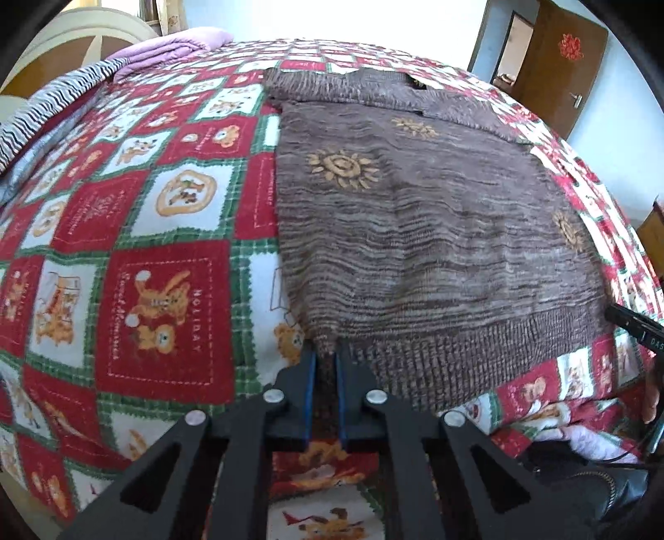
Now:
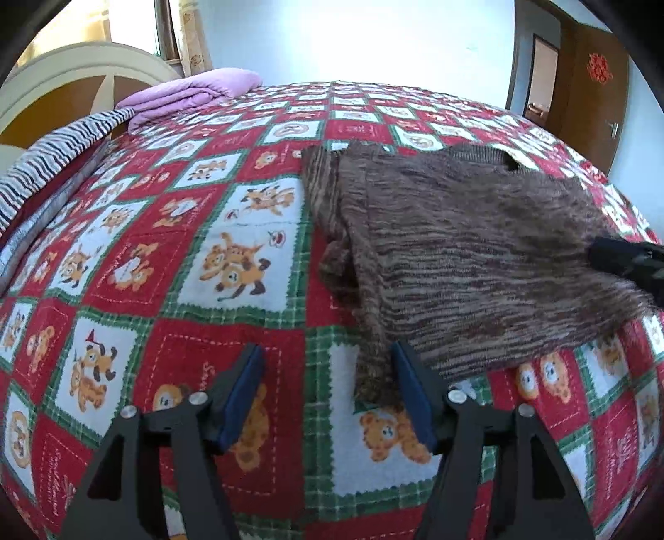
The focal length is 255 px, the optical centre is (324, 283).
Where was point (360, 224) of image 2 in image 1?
[288, 89]
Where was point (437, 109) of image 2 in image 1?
[377, 57]
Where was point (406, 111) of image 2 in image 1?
[348, 57]
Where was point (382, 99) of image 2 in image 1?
[331, 50]
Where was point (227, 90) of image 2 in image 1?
[205, 44]
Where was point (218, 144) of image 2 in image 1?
[206, 75]
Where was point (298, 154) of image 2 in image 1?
[261, 76]
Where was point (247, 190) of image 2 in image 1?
[230, 89]
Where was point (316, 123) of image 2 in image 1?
[275, 61]
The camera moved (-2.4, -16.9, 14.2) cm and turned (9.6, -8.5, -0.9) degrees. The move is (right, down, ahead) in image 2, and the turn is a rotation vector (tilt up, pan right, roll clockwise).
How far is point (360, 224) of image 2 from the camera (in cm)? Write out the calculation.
Same point in image 1: (288, 89)
Lens distortion: too large to triangulate
Depth ≈ 16.0 cm
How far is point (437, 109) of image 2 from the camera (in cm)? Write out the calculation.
Same point in image 1: (377, 57)
Lens distortion: too large to triangulate
Depth ≈ 51.3 cm
